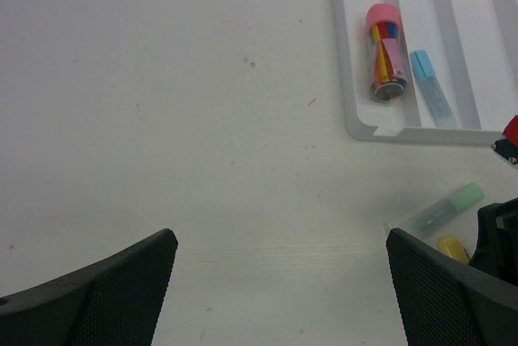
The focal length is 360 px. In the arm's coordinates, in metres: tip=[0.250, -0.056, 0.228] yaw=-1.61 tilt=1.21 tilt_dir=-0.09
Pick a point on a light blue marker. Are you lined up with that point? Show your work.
Light blue marker: pixel (423, 70)
Where the gripper would land, going straight down: (250, 296)
Error right in the image ≈ 0.206 m
Error up in the image ≈ 0.281 m
Image right, in the arm's axes = (cos(yaw), sin(yaw)) = (cos(-1.61), sin(-1.61)) = (-0.039, -0.999)
Image up, in the arm's axes = (-sin(yaw), cos(yaw)) = (0.999, -0.039)
Move = error right × image right + error up × image up = 0.206 × (-0.039, -0.999) + 0.281 × (0.999, -0.039) = (0.273, -0.217) m
Target = tip + move = (0.250, -0.056) + (0.273, -0.217) = (0.523, -0.273) m
Length of the move = √(0.273² + (-0.217)²) = 0.349 m
Lined up (within 0.02 m)? 0.349 ≥ 0.02, so no
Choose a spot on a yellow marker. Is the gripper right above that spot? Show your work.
Yellow marker: pixel (449, 245)
Where the gripper would land, going straight down: (250, 296)
Error right in the image ≈ 0.218 m
Error up in the image ≈ 0.058 m
Image right, in the arm's axes = (cos(yaw), sin(yaw)) = (cos(-1.61), sin(-1.61)) = (-0.039, -0.999)
Image up, in the arm's axes = (-sin(yaw), cos(yaw)) = (0.999, -0.039)
Move = error right × image right + error up × image up = 0.218 × (-0.039, -0.999) + 0.058 × (0.999, -0.039) = (0.049, -0.220) m
Target = tip + move = (0.250, -0.056) + (0.049, -0.220) = (0.299, -0.276) m
Length of the move = √(0.049² + (-0.220)²) = 0.225 m
Lined up (within 0.02 m)? 0.225 ≥ 0.02, so no
